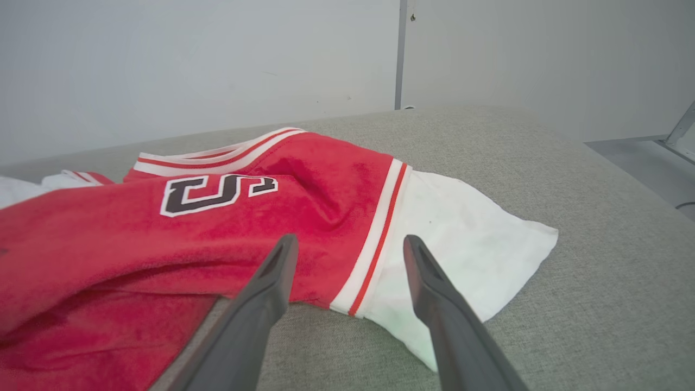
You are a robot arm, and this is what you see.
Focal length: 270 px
**Question:** For the point at x=593, y=112 and the point at x=395, y=373, how much farther from the camera is the first? [centimetres]
**Answer:** Estimated 57.0 centimetres.

**Question:** For the point at x=544, y=92 and the point at x=226, y=55, how much farther from the camera is the first? [centimetres]
**Answer:** Estimated 18.4 centimetres.

**Question:** For the point at x=435, y=157 and the point at x=542, y=376, how much farther from the camera is the first? [centimetres]
**Answer:** Estimated 14.2 centimetres.

